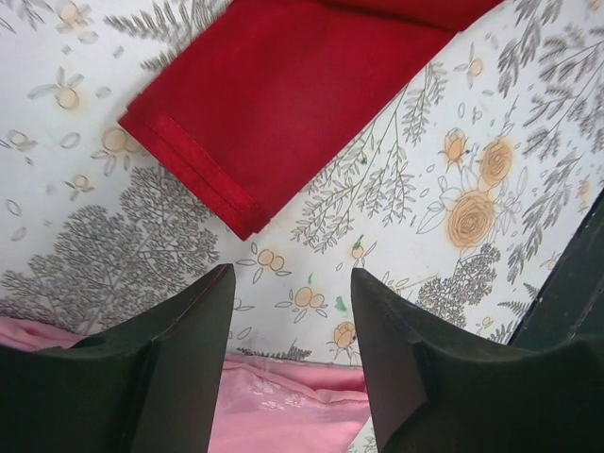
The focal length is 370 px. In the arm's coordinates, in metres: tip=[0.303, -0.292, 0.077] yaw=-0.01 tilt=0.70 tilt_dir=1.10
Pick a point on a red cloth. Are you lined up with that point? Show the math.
Red cloth: at (271, 92)
Going straight down, the gripper lands at: (254, 235)
Offset right in the image ≈ 0.005 m
Offset up in the image ≈ 0.073 m
Image right, in the arm's axes = (cos(yaw), sin(yaw)) = (cos(-0.01), sin(-0.01)) = (1.000, -0.010)
Image up, in the arm's axes = (-sin(yaw), cos(yaw)) = (0.010, 1.000)
Move = offset right * image right + offset up * image up = 0.005 * (1.000, -0.010) + 0.073 * (0.010, 1.000) = (0.006, 0.073) m
New position = tip + move = (0.303, -0.292) + (0.006, 0.073) = (0.309, -0.219) m
Distance to move = sqrt(0.006^2 + 0.073^2) = 0.073 m
Lined up (within 0.02 m)? 0.073 >= 0.02, so no
